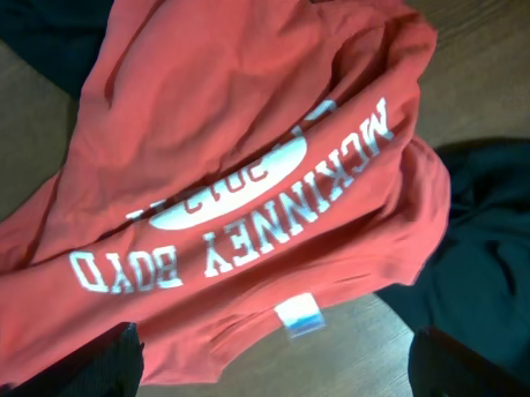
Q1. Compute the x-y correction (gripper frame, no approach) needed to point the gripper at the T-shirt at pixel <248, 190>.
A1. left: 2.4 cm; down: 5.3 cm

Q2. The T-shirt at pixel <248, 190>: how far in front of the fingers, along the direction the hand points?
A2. 23.3 cm

